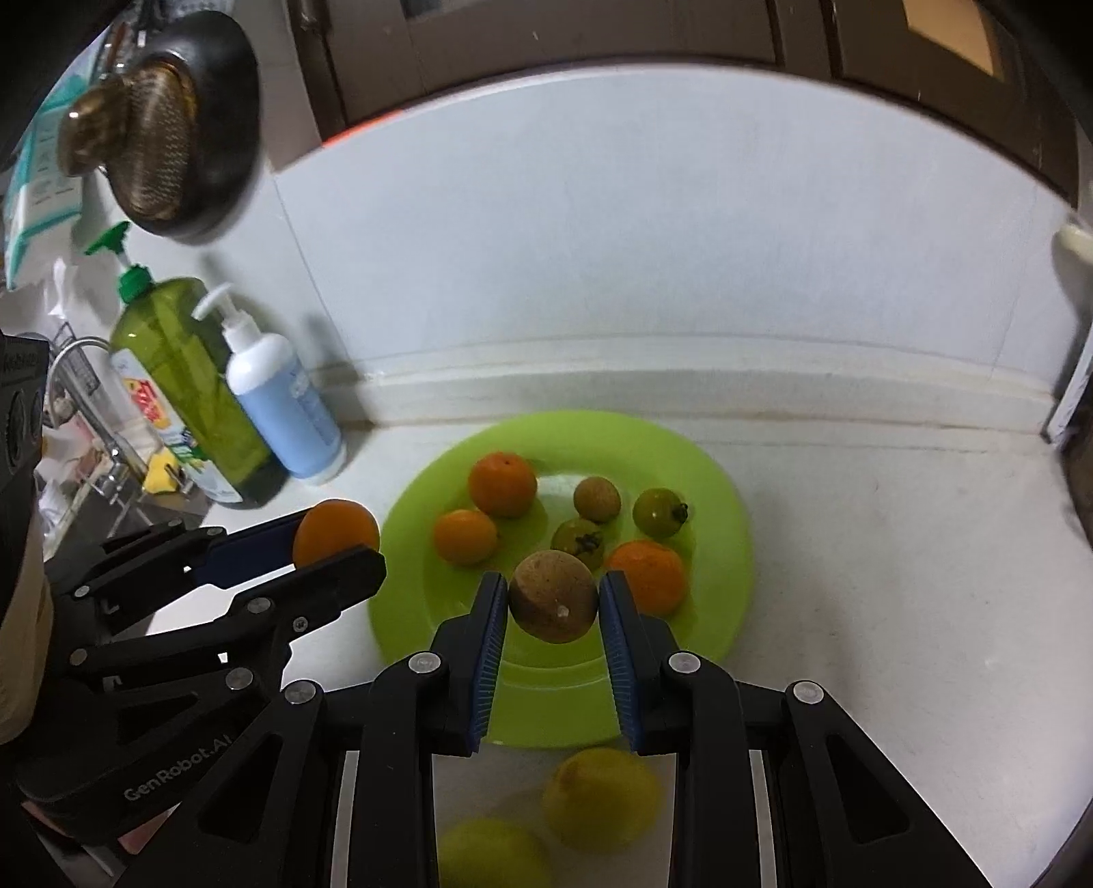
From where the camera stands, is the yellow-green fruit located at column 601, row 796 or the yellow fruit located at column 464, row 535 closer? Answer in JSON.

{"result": "yellow-green fruit"}

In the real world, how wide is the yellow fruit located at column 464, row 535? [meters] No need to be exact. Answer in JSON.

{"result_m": 0.04}

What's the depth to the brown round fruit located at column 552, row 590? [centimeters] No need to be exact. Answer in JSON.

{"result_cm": 12}

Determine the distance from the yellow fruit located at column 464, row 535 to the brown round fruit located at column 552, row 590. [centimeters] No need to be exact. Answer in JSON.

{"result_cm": 13}

